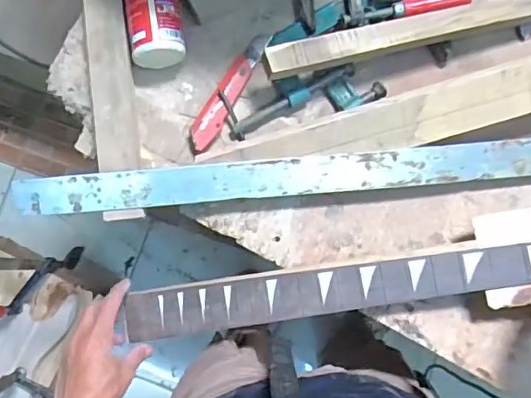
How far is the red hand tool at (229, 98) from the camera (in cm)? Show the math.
Edges: (270, 35), (193, 153)
True size across the line of sight ≈ 18.0 cm
Size in pixels = √((270 − 193)² + (153 − 35)²) = 141 px
Focal length ≈ 510 px
Depth = focal length × true size / size in pixels = 510 × 18.0 / 141 = 65.1 cm
